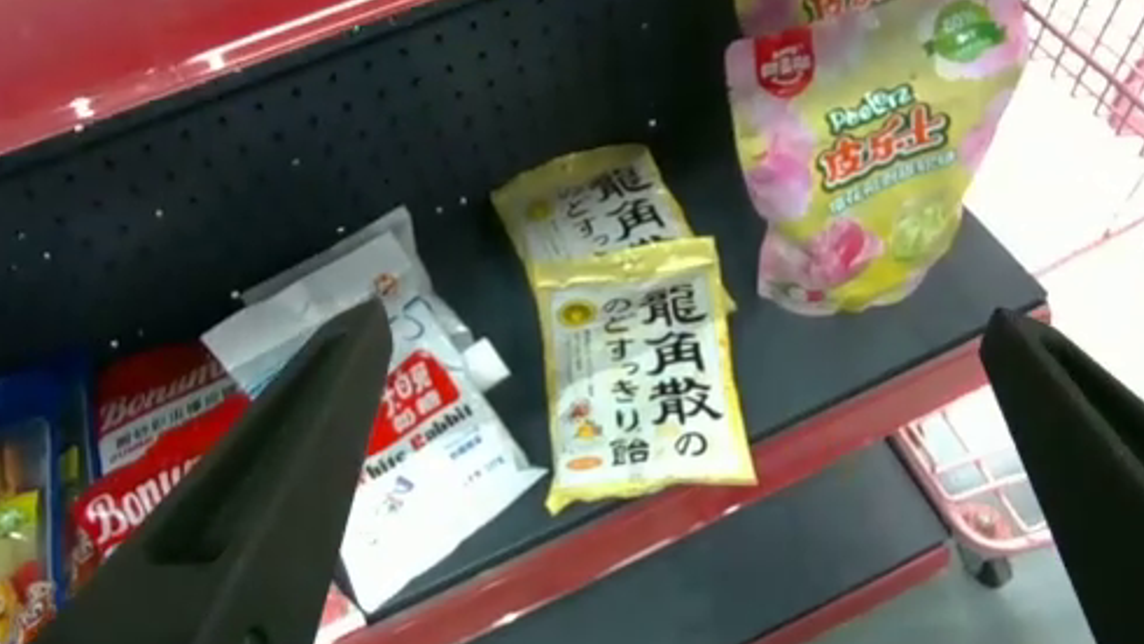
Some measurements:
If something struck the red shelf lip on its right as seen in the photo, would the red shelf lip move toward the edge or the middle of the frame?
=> The edge
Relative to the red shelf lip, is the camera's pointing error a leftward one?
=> No
